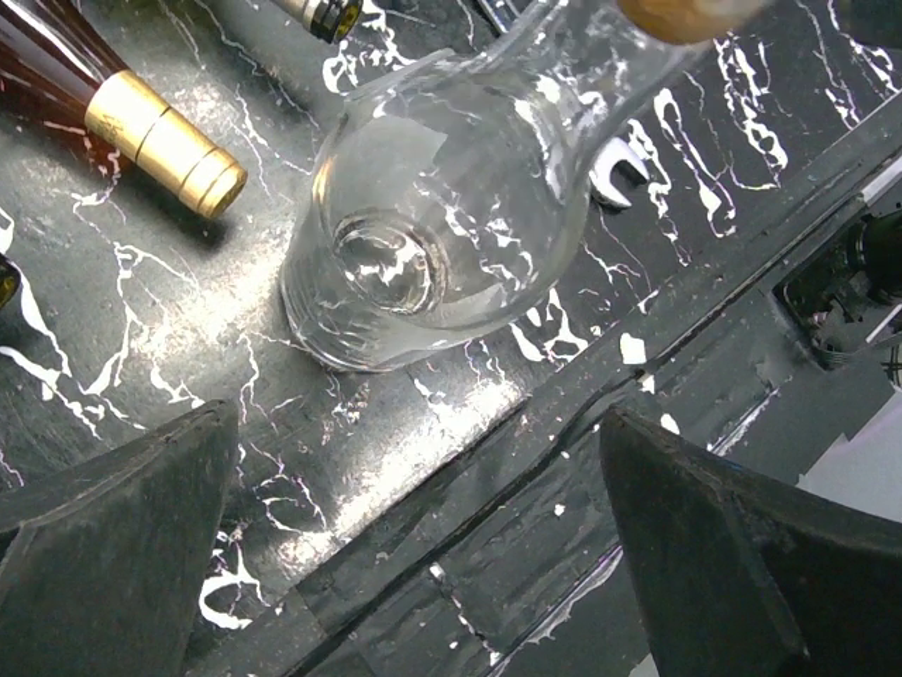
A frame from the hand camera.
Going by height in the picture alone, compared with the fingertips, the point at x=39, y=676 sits lower.
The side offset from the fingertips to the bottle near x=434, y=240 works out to 5 mm right.
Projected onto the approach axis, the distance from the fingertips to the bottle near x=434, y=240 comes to 48 mm.
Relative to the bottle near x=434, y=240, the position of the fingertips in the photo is lower.
